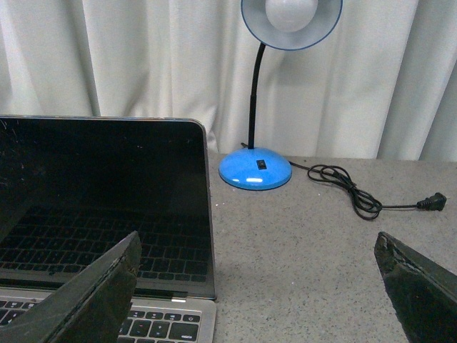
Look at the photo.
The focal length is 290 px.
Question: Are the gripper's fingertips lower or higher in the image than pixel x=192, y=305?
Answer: The gripper's fingertips are higher in the image.

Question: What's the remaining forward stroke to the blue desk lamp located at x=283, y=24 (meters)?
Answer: It's 0.308 meters.

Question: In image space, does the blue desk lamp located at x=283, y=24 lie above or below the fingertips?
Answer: In the 2D image, the blue desk lamp located at x=283, y=24 is above the fingertips.

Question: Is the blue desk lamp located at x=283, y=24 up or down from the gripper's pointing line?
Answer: The gripper should go up.

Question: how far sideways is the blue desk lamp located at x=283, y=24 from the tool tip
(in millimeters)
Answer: That's 56 millimeters right.

